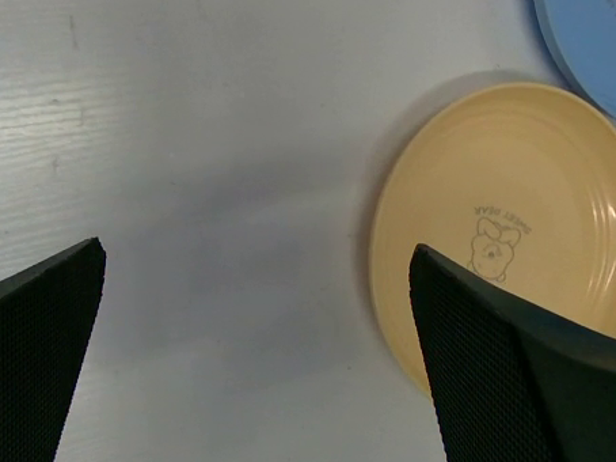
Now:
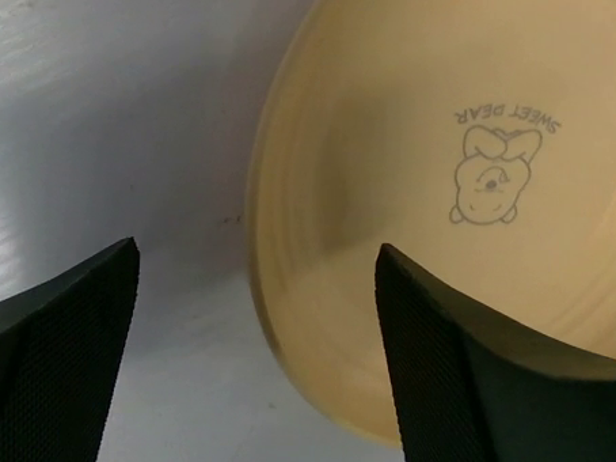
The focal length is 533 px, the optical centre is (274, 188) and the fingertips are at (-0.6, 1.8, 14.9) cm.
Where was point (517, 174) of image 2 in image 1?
[506, 252]
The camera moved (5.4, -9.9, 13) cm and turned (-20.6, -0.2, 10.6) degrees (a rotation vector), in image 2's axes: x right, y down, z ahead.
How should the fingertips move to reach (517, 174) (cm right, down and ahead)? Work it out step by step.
Match in image 1: (506, 252)
Lens distortion: small
With the camera's turn undone = (506, 252) rotated by (20.6, 0.2, -10.6) degrees = (507, 12)
Parallax in y = 12 - 174 = -162 px
Pixels from centre = 12 - 188 = -176 px
Depth = (focal length × move down - pixels from centre × move ahead) / parallax = (533 × (-9.9) - (-176) × 13) / (-162) = (-5276.7 - (-2288)) / (-162) = -2988.7 / (-162) = 18.4 cm
Right of the camera = (x - centre x) × depth / focal length = (517 - 274) × 18.4 / 533 = 8.4 cm
Down from the camera = (y - centre y) × depth / focal length = (174 - 188) × 18.4 / 533 = -0.5 cm
From the fingertips = (right, down, depth) - fingertips = (8.4, -0.5, 18.4) - (-0.6, 1.8, 14.9) = (9.0, -2.3, 3.5) cm
Between the fingers? no
